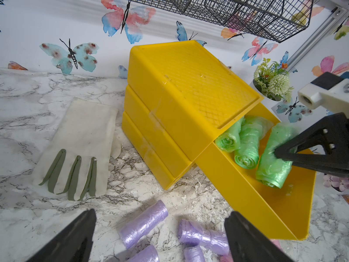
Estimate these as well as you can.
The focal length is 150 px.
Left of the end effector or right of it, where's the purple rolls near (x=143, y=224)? left
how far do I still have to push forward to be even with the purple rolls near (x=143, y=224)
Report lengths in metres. about 0.117 m
